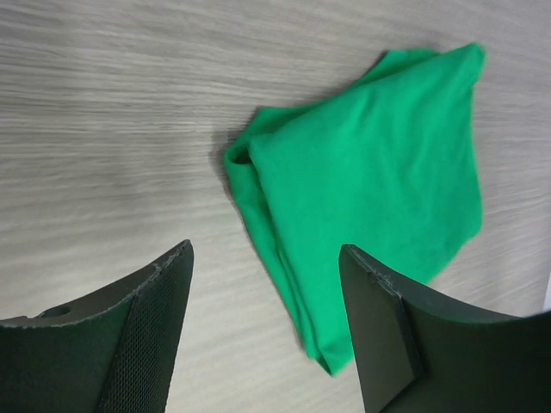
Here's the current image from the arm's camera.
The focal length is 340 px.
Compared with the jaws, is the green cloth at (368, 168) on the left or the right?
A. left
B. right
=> B
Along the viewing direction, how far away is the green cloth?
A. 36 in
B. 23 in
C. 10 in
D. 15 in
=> C
